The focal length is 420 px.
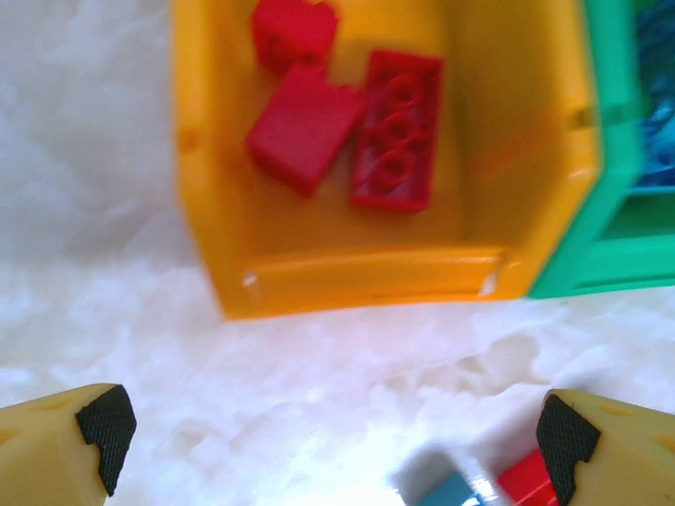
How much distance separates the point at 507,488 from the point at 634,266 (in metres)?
0.110

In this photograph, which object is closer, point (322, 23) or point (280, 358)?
point (322, 23)

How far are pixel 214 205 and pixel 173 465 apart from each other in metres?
0.132

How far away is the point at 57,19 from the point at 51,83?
0.099ft

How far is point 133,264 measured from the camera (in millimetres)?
186

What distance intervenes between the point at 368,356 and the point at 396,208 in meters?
0.069

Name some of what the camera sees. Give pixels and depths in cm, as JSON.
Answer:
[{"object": "orange bin", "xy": [348, 278], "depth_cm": 15.2}]

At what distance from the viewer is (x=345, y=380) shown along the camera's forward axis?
0.626ft

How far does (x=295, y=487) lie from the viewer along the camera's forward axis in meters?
0.187

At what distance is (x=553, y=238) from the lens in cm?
13.9

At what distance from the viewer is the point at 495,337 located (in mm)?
197

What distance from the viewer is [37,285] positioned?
18.3cm

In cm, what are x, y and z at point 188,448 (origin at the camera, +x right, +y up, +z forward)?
(-6.4, -8.6, 18.5)

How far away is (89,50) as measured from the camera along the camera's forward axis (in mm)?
189

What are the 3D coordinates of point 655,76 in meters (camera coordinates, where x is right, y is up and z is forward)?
(0.143, 0.079, 0.181)

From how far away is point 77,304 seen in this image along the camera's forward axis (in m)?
0.184

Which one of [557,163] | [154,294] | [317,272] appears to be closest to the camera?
[557,163]

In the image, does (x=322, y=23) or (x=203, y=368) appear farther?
(x=203, y=368)
